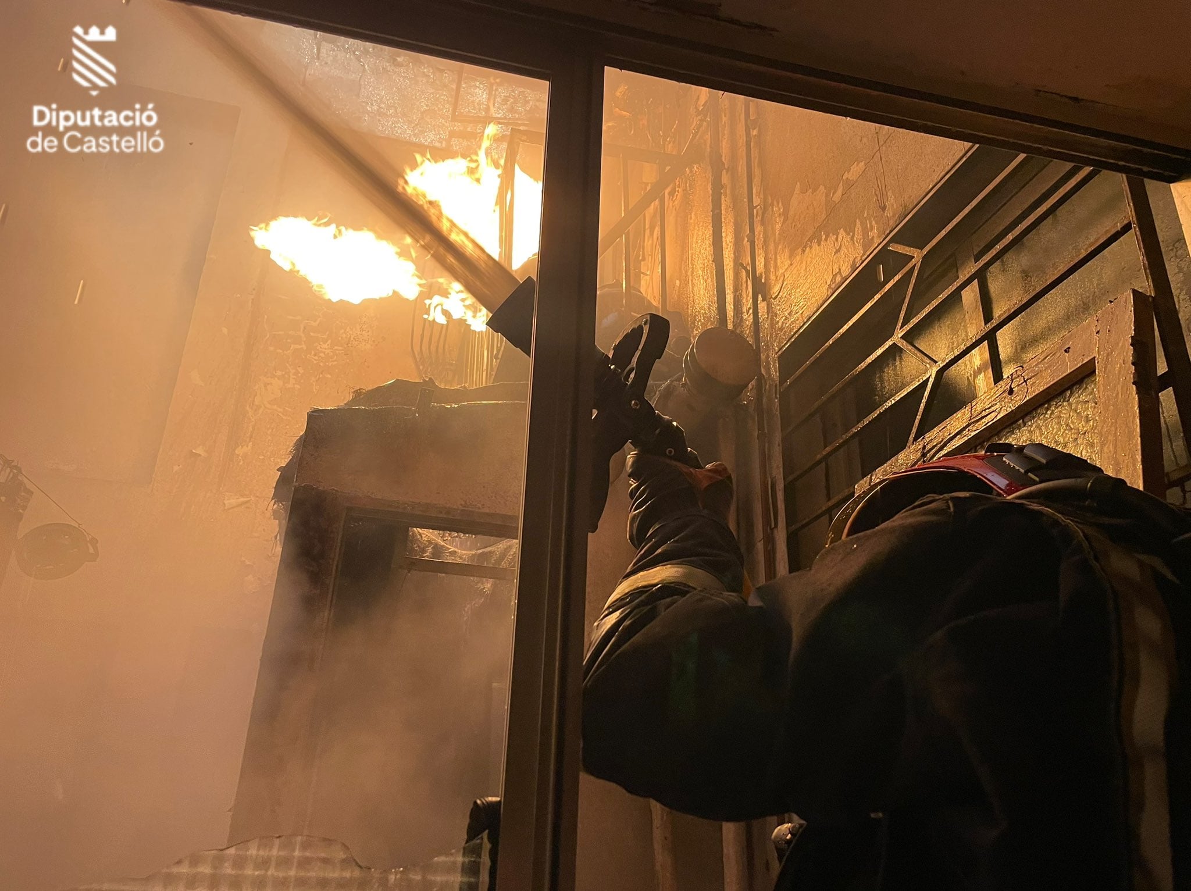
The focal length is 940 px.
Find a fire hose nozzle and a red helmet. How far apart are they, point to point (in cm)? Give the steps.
Fire hose nozzle: pixel (610, 389), depth: about 95.4 cm
Red helmet: pixel (958, 478), depth: about 94.2 cm
Gap in the image plane: about 35.9 cm
Depth gap = 95.4 - 94.2 = 1.2 cm
Distance = sqrt(gap in the image plane^2 + depth gap^2) = sqrt(35.9^2 + 1.2^2) = 35.9 cm
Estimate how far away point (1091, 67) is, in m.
0.95
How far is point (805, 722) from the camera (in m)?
0.82
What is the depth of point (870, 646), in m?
0.80
